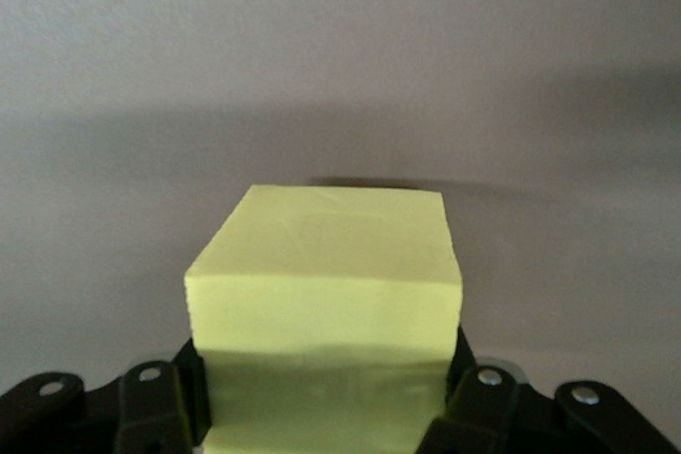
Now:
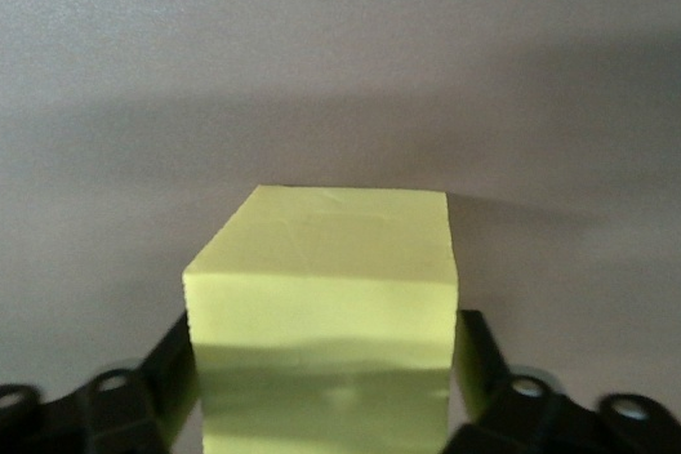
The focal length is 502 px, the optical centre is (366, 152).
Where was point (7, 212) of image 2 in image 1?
[61, 204]
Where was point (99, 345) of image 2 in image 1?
[135, 327]
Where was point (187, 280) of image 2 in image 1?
moved
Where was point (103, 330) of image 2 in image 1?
[140, 314]
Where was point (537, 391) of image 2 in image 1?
on the gripper
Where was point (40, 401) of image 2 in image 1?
on the gripper
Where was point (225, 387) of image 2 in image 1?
moved
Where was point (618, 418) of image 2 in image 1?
on the gripper
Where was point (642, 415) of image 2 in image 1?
on the gripper
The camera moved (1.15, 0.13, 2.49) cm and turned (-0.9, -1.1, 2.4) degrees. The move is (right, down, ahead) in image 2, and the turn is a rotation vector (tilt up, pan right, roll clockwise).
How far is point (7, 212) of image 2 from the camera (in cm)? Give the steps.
Same point in image 1: (61, 204)
Lens distortion: small
With the camera's turn undone = (61, 204) rotated by (0.9, 1.1, -2.4) degrees = (77, 208)
Shift in x = 77 - 7 = 70 px
Pixels from centre = 77 - 366 = -289 px
Depth = (focal length * move right - pixels from centre * move ahead) / shift = (502 * 1.15 - (-289) * 2.49) / 70 = (577.3 - (-719.61)) / 70 = 1296.91 / 70 = 18.5 cm
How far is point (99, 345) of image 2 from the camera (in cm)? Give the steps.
Same point in image 1: (135, 327)
Lens distortion: small
With the camera's turn undone = (135, 327) rotated by (0.9, 1.1, -2.4) degrees = (155, 326)
Shift in x = 155 - 99 = 56 px
Pixels from centre = 155 - 366 = -211 px
Depth = (focal length * move right - pixels from centre * move ahead) / shift = (502 * 1.15 - (-211) * 2.49) / 56 = (577.3 - (-525.39)) / 56 = 1102.69 / 56 = 19.7 cm
